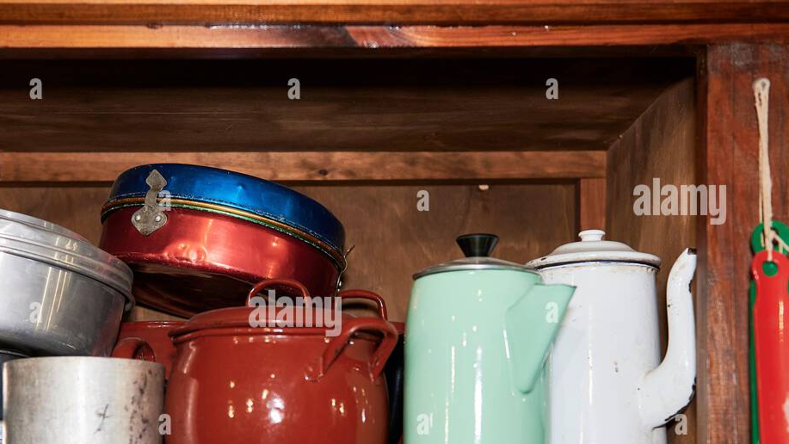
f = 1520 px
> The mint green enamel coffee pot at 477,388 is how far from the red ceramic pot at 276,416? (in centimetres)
14.8
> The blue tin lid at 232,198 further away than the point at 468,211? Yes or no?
No
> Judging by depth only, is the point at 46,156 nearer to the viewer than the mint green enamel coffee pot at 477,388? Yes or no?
No
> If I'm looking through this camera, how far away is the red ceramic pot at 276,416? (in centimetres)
109.9
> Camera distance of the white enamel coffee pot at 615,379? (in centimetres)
113.9
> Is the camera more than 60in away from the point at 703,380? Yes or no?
No
